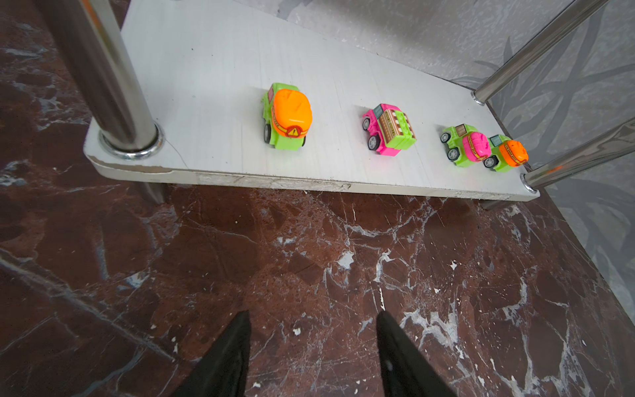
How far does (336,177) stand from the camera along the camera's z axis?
18.3cm

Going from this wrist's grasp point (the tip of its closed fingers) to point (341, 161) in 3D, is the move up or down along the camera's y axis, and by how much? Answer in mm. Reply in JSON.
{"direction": "up", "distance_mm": 80}

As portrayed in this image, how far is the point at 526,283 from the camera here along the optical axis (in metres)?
0.329

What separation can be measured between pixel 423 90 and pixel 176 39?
0.989 ft

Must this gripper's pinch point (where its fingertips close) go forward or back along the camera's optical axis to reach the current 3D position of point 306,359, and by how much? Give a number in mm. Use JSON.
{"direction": "forward", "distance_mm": 83}

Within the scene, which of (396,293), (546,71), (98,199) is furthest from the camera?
(546,71)

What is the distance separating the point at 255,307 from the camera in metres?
0.179

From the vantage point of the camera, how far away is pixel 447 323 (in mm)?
244

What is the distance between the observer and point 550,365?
0.278 metres

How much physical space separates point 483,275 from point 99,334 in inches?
15.55

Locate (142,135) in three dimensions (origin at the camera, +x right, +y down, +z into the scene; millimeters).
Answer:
(-97, -32, 124)

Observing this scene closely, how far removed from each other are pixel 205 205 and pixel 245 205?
1.34 inches

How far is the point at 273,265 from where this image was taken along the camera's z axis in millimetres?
198

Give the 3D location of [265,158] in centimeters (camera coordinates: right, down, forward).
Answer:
(-3.7, -2.6, 16.4)

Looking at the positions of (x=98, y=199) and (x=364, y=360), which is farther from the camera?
(x=364, y=360)

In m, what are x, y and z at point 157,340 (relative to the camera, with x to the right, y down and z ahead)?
(-0.106, 0.089, 0.148)

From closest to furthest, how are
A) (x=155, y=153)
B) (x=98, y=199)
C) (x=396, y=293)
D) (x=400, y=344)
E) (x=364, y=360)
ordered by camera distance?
(x=400, y=344) → (x=155, y=153) → (x=98, y=199) → (x=364, y=360) → (x=396, y=293)

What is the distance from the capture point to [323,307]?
7.85 inches

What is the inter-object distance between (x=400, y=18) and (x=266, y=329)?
54.4 centimetres

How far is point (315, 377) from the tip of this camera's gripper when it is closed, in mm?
113

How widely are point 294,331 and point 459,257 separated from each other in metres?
0.241

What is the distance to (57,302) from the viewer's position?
0.452 feet

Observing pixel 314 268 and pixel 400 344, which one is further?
pixel 314 268

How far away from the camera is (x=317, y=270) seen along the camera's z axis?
21.2 centimetres

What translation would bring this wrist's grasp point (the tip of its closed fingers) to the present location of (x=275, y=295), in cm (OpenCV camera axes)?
(-3.4, 2.6, 9.4)

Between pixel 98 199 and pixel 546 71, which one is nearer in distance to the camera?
pixel 98 199

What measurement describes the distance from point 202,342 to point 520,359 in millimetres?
349
